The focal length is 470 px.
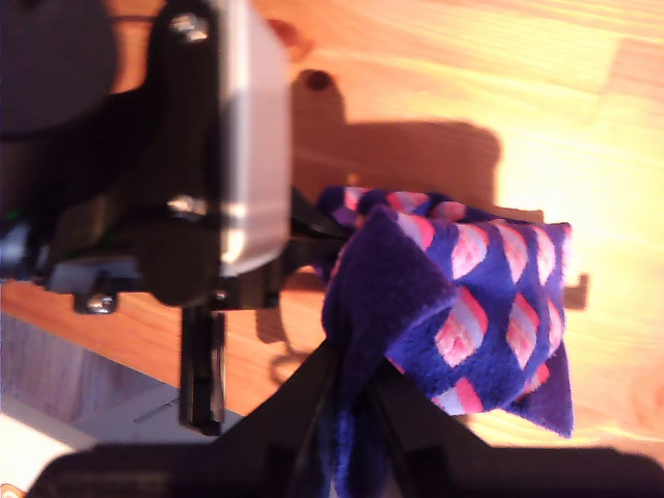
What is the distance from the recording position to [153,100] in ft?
0.396

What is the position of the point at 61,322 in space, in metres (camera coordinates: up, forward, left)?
(-0.055, 0.352, 0.205)

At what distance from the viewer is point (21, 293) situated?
1.181 ft

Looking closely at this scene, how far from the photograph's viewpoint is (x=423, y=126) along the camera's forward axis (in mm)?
266

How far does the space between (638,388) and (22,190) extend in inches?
11.14

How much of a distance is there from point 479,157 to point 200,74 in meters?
0.182

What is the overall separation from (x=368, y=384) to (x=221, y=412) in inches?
4.76

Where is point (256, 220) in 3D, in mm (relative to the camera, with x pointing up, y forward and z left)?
(7, 113, 20)

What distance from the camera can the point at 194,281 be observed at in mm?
112

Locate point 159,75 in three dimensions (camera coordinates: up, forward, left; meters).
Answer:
(0.044, 0.121, 0.046)

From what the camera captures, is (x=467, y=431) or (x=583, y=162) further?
(x=583, y=162)

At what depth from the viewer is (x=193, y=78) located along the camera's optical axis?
116mm

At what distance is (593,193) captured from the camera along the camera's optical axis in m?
0.246

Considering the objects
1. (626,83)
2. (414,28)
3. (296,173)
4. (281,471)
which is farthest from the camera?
(296,173)

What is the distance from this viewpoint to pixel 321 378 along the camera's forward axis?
4.04 inches

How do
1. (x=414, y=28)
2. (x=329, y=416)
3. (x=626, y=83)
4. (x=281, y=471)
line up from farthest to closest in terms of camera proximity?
(x=414, y=28)
(x=626, y=83)
(x=329, y=416)
(x=281, y=471)

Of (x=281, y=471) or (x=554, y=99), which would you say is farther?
(x=554, y=99)

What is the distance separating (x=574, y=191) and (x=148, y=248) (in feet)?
0.711

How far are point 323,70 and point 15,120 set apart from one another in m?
0.216

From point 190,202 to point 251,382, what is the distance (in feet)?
0.743

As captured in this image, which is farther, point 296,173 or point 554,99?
point 296,173

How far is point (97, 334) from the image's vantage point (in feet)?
1.132

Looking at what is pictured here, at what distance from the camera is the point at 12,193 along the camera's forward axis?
0.100 meters
